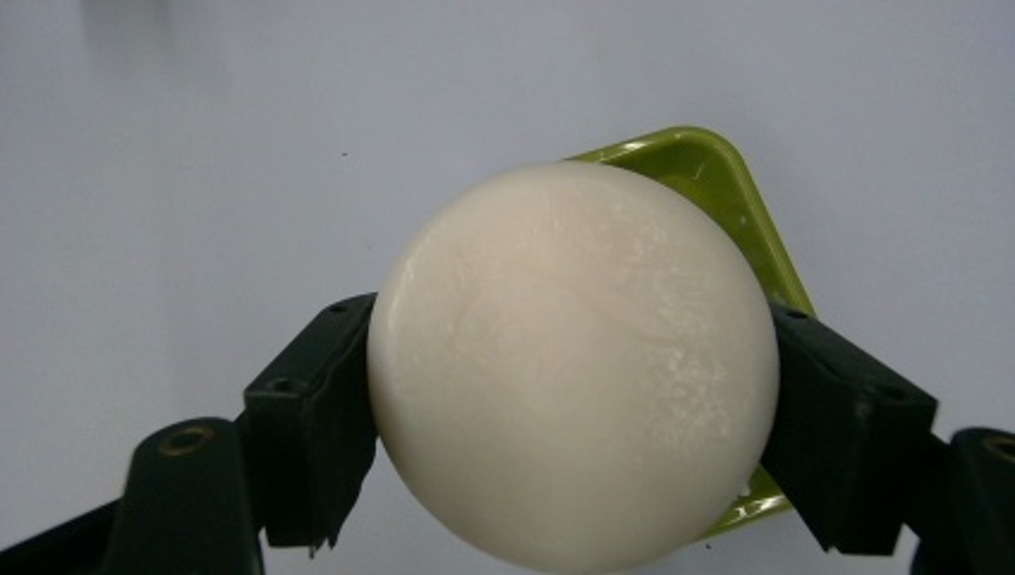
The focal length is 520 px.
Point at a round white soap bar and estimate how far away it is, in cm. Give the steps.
Pixel: (575, 355)
Edge pixels: (369, 367), (776, 367)
Span in pixels = 776 - 369 = 407 px
Real span ≈ 6.0 cm
Distance from the camera = focal length · real span / span in pixels = 520 · 6.0 / 407 = 7.7 cm
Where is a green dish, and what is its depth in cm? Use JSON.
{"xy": [685, 156], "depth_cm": 19.0}
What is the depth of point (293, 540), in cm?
6.8
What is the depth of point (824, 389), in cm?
7.1
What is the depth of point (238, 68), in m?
0.243
